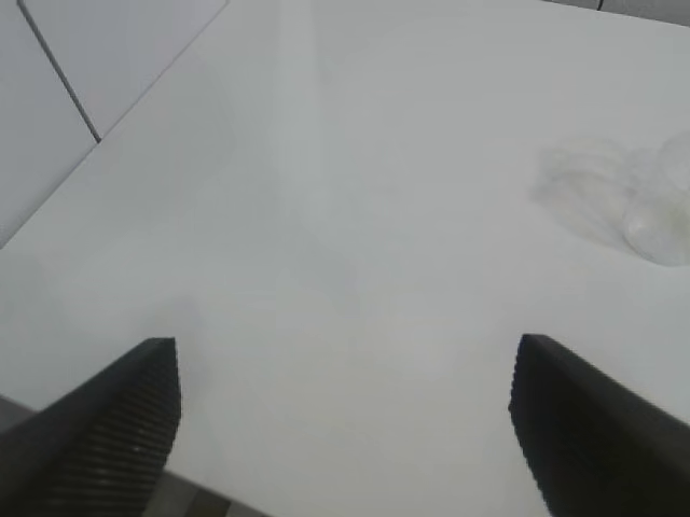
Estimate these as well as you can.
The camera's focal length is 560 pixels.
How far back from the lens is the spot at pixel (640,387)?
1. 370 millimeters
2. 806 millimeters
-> 1
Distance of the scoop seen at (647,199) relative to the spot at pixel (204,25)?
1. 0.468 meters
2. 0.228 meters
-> 1
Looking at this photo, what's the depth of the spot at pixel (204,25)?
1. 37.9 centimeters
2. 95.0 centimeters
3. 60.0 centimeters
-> 3
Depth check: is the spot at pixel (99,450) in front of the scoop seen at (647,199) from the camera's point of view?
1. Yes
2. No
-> 1
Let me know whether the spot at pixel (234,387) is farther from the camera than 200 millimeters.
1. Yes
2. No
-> 1
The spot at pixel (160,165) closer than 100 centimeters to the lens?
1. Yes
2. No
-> 1
